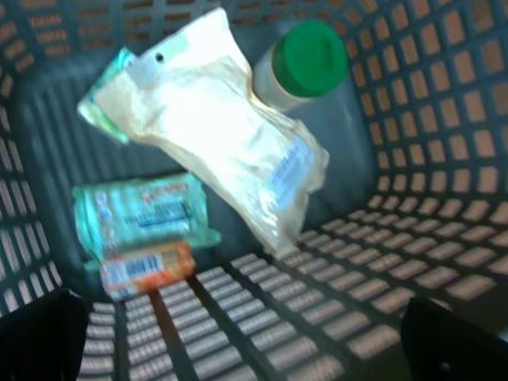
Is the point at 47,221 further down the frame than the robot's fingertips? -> no
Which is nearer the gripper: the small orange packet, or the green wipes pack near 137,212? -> small orange packet
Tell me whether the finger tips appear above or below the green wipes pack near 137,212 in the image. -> below
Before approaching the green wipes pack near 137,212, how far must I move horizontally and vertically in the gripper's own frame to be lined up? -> 95 mm left and 91 mm down
